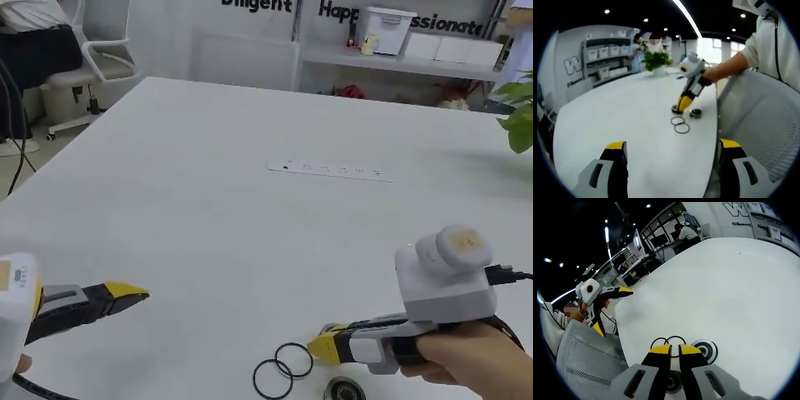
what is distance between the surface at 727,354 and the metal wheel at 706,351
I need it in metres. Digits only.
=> 0.038
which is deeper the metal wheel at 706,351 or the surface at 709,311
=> surface at 709,311
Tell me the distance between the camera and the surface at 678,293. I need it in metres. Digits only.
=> 0.253
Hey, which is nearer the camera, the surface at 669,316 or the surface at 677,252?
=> surface at 669,316
